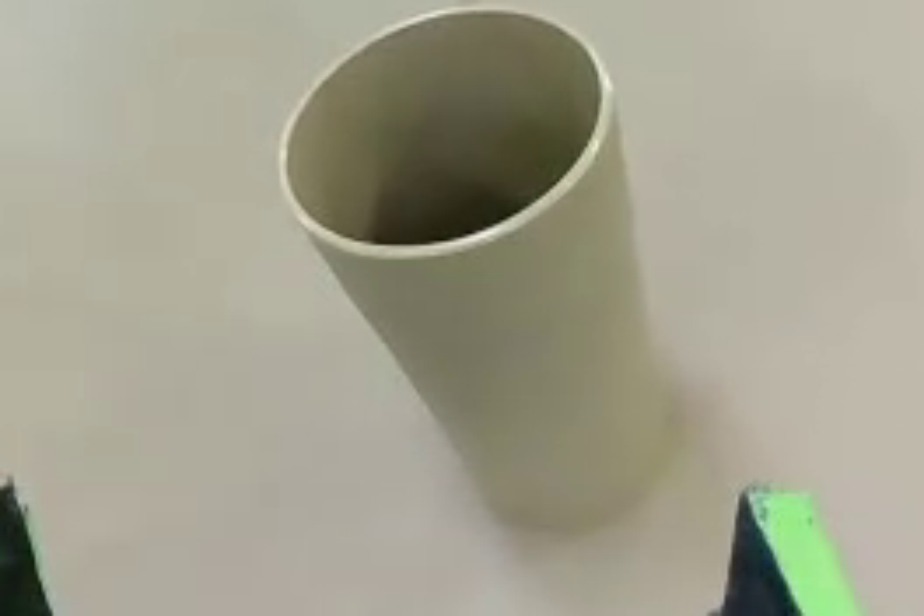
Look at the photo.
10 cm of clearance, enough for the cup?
yes
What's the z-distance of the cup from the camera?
28.6 cm
